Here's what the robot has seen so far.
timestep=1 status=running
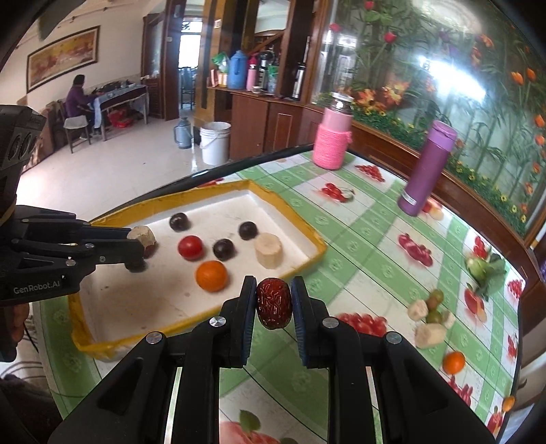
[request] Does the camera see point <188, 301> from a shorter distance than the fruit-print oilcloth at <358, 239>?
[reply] Yep
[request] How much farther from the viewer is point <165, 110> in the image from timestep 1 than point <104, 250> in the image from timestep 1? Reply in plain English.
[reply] The distance from the camera to point <165, 110> in the image from timestep 1 exceeds that to point <104, 250> in the image from timestep 1 by 277 centimetres.
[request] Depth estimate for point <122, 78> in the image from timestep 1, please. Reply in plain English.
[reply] Point <122, 78> in the image from timestep 1 appears at a camera distance of 269 centimetres.
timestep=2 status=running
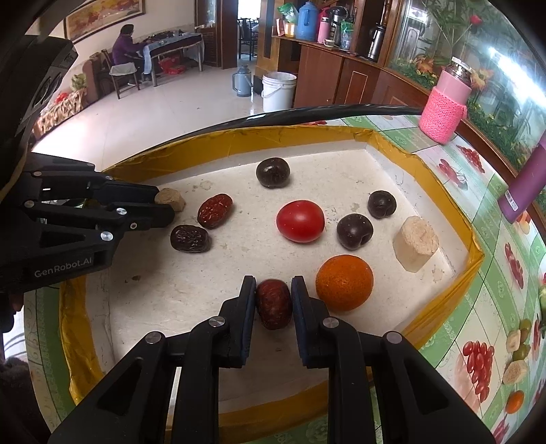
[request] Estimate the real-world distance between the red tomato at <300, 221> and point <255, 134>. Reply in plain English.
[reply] The red tomato at <300, 221> and point <255, 134> are 9 centimetres apart.
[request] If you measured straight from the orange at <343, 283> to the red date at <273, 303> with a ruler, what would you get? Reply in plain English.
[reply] distance from the orange at <343, 283> to the red date at <273, 303> is roughly 4 centimetres
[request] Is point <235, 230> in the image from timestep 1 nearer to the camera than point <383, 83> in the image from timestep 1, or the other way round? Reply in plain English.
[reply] Of point <383, 83> in the image from timestep 1 and point <235, 230> in the image from timestep 1, the camera is closer to point <235, 230> in the image from timestep 1.
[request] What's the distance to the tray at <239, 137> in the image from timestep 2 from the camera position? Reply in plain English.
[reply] Measured from the camera, the tray at <239, 137> in the image from timestep 2 is 17 centimetres away.
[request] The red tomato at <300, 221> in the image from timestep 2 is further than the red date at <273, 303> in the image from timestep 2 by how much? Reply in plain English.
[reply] The red tomato at <300, 221> in the image from timestep 2 is farther from the camera than the red date at <273, 303> in the image from timestep 2 by 3 centimetres.
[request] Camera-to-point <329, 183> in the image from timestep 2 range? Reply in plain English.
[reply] Seen from the camera, point <329, 183> in the image from timestep 2 lies at a depth of 19 centimetres.
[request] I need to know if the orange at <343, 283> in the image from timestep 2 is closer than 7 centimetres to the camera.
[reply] Nope
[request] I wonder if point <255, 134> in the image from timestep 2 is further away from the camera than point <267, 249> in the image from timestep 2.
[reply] Yep
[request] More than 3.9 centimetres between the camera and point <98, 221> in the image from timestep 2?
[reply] Yep
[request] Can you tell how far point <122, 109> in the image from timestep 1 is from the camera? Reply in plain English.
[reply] The z-distance from the camera to point <122, 109> in the image from timestep 1 is 267 centimetres.
